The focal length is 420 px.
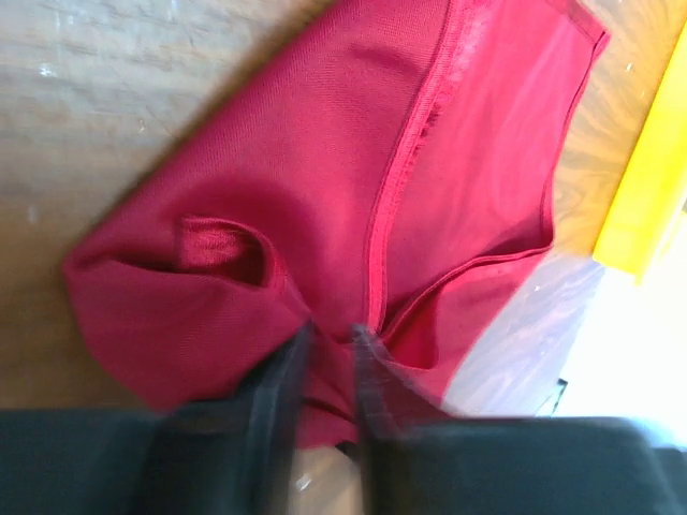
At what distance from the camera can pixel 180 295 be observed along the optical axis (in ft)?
0.333

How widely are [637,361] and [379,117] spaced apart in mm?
761

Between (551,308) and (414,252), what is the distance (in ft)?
1.083

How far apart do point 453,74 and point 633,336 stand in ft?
2.351

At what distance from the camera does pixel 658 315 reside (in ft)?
2.194

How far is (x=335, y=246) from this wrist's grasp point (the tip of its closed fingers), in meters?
0.030

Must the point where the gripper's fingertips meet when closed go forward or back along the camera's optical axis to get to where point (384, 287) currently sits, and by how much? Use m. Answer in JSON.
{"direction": "forward", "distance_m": 0.037}

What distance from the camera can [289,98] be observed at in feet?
0.375

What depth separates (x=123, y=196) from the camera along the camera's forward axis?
0.316 ft

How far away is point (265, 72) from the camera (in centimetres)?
10.9

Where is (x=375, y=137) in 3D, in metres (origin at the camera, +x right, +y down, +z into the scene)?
(0.009, -0.043, 0.148)

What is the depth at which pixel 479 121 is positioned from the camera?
0.199 m

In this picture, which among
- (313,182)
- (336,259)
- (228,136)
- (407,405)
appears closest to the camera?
(407,405)

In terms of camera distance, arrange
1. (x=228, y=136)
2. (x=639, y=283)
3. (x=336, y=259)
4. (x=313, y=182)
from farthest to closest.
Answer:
(x=639, y=283) → (x=336, y=259) → (x=313, y=182) → (x=228, y=136)

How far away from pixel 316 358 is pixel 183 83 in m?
0.098

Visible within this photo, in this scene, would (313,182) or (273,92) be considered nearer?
(273,92)

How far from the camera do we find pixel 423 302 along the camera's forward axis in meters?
0.217

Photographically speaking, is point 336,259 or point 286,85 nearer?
point 286,85

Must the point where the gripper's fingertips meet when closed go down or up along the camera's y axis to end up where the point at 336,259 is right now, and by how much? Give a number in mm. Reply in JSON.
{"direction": "up", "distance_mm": 25}

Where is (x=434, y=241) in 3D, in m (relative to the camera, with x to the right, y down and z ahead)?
(0.041, -0.009, 0.208)

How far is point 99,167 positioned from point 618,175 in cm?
51.6

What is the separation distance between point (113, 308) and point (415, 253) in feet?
0.441

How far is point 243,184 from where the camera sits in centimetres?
11.3

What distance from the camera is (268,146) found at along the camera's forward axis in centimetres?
11.5

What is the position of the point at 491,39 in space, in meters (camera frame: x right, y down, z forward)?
(0.060, -0.095, 0.177)

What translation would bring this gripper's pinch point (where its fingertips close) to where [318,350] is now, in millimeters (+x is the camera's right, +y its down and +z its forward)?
(-3, 8, 3)

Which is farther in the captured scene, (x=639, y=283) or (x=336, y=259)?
(x=639, y=283)
